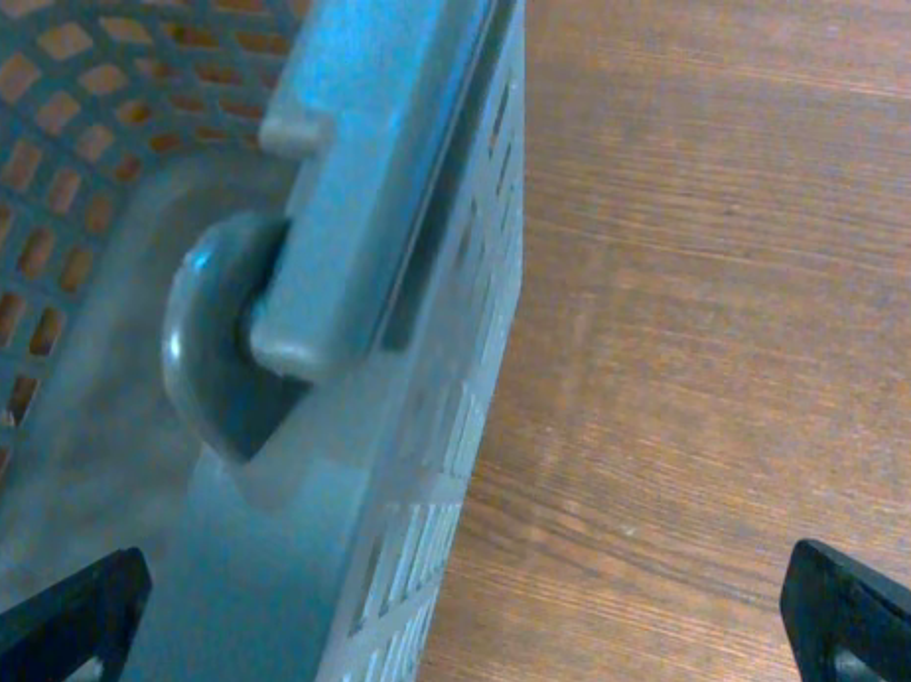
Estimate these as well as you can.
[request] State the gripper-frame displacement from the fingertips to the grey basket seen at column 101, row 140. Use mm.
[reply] left by 199, up by 26, forward by 283
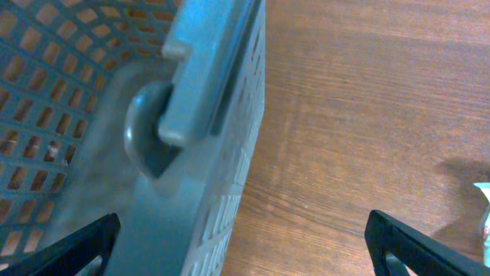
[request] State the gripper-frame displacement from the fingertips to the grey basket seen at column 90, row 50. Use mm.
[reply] left by 208, up by 32, forward by 276
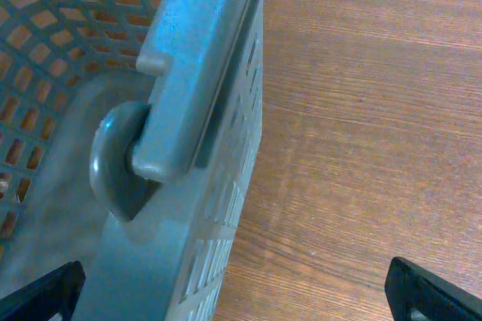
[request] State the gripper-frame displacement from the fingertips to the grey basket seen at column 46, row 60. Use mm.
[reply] left by 203, up by 36, forward by 265
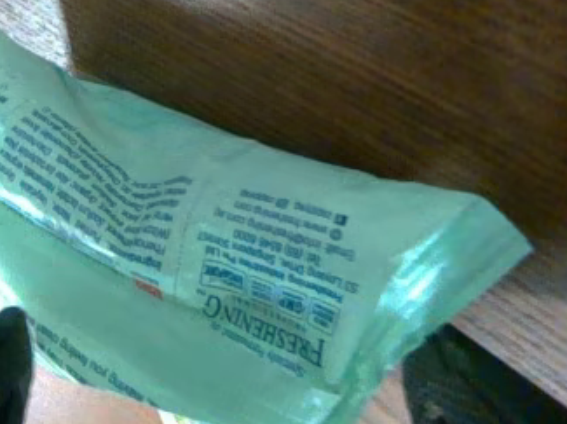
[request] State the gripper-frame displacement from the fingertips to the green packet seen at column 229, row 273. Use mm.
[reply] right by 3, up by 12, forward by 3
